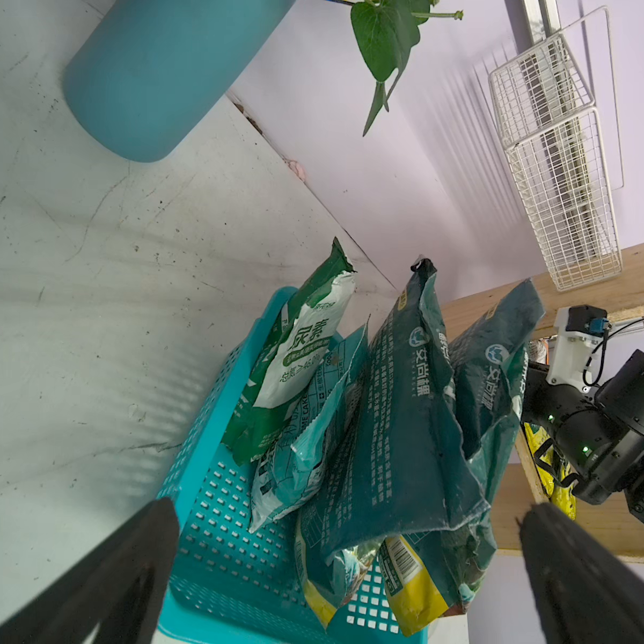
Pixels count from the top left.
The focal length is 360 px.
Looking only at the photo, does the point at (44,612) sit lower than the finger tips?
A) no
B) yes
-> B
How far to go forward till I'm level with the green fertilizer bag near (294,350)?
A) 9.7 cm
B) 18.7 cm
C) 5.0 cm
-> B
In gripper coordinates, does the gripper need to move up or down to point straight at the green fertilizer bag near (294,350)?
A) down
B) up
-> A
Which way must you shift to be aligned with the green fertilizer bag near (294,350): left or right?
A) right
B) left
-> B
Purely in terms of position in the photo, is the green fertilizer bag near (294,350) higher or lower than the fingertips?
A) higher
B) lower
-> A
